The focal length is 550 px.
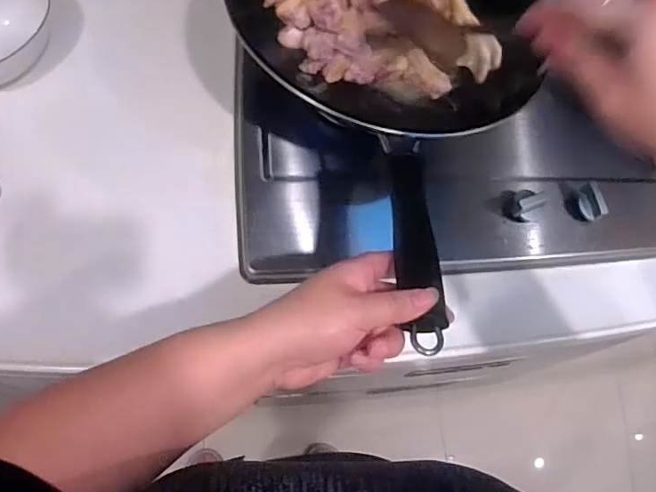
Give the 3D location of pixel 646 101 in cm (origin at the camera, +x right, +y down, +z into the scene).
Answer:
(14.3, -6.4, 21.1)

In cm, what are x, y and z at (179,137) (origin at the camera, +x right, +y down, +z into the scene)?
(-16.0, -11.4, 56.6)

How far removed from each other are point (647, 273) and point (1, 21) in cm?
84.6

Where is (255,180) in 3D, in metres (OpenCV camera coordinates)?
(-0.075, -0.067, 0.558)

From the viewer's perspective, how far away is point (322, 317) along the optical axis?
314 millimetres

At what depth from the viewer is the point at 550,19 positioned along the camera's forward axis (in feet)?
0.810

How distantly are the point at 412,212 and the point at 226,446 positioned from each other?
103.4 cm

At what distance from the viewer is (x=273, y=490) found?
262 millimetres

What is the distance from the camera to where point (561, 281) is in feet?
1.901

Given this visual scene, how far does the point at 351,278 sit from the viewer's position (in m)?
0.335

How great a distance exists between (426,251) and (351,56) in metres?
0.251

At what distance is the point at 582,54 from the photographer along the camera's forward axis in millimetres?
235

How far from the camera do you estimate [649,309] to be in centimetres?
59.8

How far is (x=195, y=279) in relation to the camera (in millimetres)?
523

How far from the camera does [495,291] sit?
56.1cm

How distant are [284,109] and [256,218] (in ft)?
0.453
